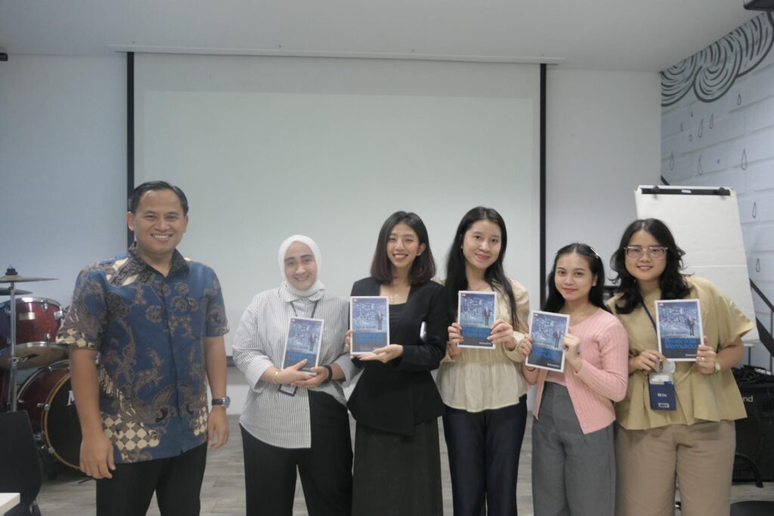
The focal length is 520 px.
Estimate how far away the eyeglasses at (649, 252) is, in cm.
189.0
